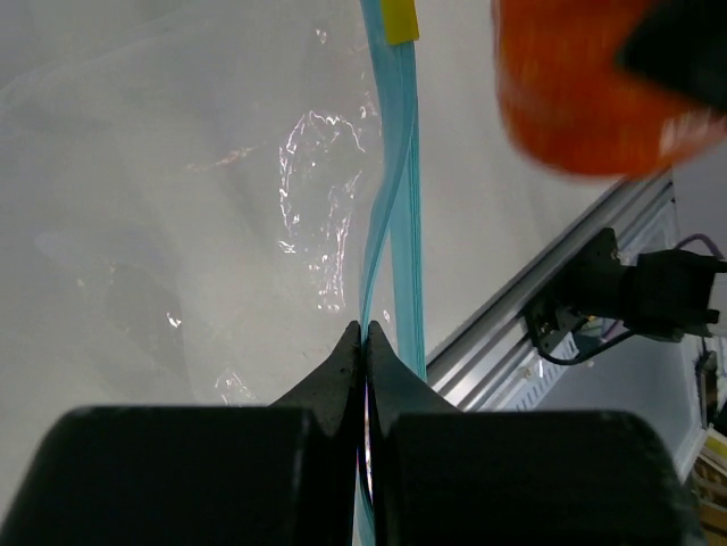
Question: The bag seen at (227, 205) further away than the spot at pixel (30, 394)? True or false?
Answer: True

Question: the spot at pixel (400, 372) further than 5cm from cam
True or false?
Answer: True

Question: please estimate depth for the spot at pixel (59, 254)
I need it in centimetres.
Answer: About 23.4cm

